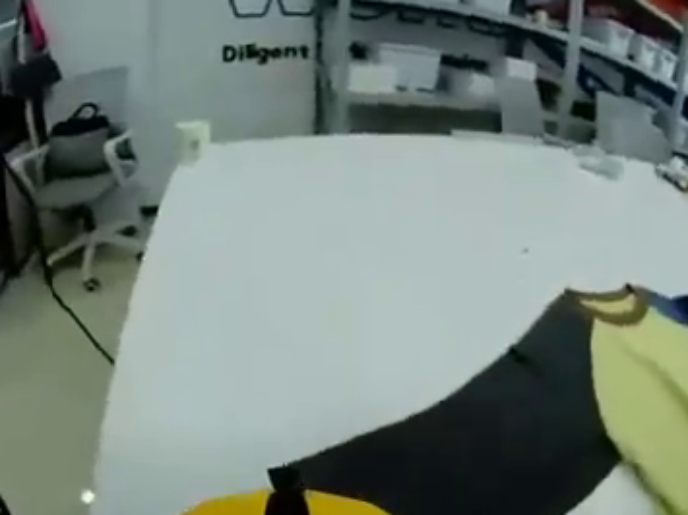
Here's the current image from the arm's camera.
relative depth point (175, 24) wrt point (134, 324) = 1.66 metres
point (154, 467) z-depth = 0.23 metres
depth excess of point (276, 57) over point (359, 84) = 0.33 metres
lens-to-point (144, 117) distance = 2.00 metres
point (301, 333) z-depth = 0.35 metres
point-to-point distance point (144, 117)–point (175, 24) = 0.62 metres
